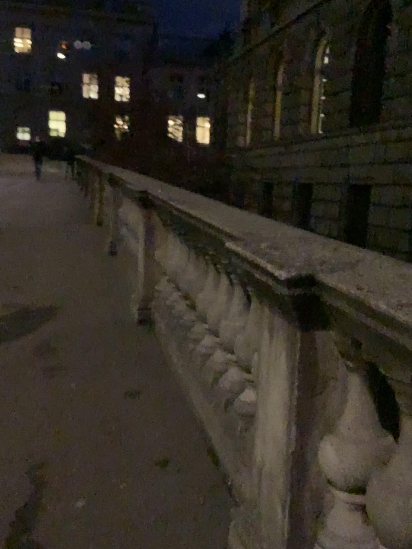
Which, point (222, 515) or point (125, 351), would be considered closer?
point (222, 515)

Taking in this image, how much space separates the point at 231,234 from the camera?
2.05 m

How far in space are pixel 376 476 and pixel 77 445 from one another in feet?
5.41

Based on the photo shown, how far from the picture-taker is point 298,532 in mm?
1696

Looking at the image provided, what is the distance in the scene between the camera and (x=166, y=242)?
414cm

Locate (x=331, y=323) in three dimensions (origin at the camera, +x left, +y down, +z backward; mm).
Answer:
(-316, 124, -1501)

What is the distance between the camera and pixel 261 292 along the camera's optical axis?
1811 millimetres

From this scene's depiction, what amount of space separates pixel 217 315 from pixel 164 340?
3.69 feet

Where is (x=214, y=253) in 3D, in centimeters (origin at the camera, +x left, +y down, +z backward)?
(-4, -11, -312)

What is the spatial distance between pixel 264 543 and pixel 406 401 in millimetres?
775

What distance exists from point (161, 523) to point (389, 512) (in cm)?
106

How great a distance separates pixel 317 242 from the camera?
5.84ft

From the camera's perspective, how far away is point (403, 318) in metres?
1.09

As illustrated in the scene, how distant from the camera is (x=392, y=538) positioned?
1382 mm

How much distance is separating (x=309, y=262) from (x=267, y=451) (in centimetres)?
64

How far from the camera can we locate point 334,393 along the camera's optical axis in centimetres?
161

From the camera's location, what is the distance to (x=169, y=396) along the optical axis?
3.34 meters

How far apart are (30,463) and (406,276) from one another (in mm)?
1877

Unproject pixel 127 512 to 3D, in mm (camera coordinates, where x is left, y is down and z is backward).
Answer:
(291, 892, -2240)
